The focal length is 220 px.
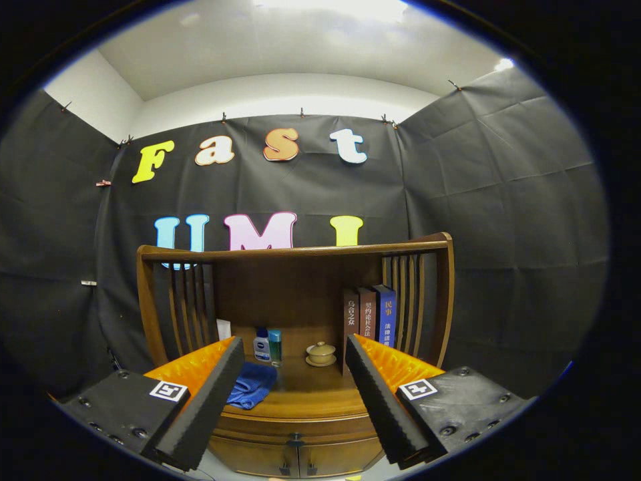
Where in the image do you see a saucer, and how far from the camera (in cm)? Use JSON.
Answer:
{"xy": [321, 363], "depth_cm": 52.4}

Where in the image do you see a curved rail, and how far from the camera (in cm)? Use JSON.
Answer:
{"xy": [290, 252], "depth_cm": 31.5}

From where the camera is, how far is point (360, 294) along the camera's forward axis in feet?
1.628

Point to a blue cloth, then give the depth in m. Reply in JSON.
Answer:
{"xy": [252, 391], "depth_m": 0.338}

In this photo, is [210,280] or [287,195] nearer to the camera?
[210,280]

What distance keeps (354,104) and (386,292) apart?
1511 millimetres

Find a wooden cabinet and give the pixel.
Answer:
(297,437)

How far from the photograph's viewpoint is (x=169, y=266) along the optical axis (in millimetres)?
387

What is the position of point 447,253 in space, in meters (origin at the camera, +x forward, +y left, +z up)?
(0.333, -0.222, -0.023)

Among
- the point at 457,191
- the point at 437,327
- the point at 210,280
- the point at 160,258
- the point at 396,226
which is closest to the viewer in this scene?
the point at 160,258

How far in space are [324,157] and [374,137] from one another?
40.7 cm

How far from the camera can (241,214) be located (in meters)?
0.996

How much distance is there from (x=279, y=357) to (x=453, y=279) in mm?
522

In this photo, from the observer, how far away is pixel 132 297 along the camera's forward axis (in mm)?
826

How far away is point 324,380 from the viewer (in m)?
0.452

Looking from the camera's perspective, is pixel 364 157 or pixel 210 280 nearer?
pixel 210 280

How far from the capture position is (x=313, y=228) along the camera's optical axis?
102.1 centimetres

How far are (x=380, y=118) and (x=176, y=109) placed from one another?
1532mm

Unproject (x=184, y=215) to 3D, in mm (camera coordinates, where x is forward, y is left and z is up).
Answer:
(954, 685, 156)

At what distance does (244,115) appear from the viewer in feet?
3.762

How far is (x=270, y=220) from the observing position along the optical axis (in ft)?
3.296

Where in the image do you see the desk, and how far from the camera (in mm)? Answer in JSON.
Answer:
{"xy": [307, 391], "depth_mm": 398}
